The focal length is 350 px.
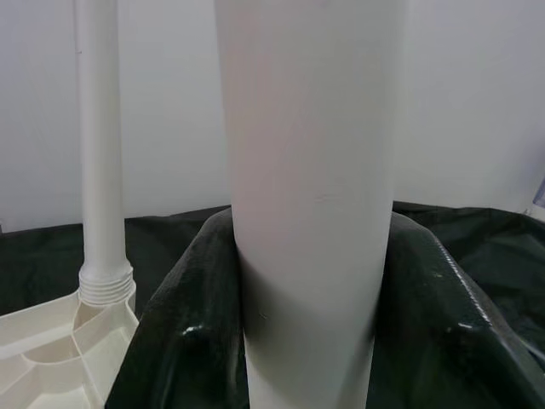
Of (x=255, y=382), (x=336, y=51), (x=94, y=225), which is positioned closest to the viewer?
(x=336, y=51)

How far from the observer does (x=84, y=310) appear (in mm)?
360

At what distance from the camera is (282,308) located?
70mm

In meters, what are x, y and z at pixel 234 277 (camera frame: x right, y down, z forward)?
(-0.009, 0.015, 0.069)

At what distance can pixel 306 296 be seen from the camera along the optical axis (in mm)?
67

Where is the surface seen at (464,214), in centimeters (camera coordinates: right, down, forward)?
(43.7, 2.2, 80.4)

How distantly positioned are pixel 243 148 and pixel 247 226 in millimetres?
15

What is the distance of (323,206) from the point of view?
6.1 cm

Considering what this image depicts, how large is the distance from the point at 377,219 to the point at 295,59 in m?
0.032

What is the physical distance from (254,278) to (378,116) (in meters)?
0.040

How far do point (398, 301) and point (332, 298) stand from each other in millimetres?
12

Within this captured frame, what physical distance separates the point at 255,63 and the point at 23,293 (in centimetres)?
54.2

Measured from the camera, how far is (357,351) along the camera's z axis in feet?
0.246

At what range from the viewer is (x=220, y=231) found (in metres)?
0.075

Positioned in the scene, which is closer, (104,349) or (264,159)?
(264,159)

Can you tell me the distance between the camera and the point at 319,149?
0.194 feet

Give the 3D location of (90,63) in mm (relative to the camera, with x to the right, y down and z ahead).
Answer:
(-158, -119, 289)

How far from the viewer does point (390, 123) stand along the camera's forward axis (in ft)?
0.204

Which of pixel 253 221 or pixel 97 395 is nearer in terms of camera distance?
pixel 253 221

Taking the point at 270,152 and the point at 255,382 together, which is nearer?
the point at 270,152

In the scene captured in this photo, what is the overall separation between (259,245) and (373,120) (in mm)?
31

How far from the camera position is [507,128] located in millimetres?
883

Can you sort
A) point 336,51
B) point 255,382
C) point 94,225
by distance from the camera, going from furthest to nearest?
point 94,225 → point 255,382 → point 336,51
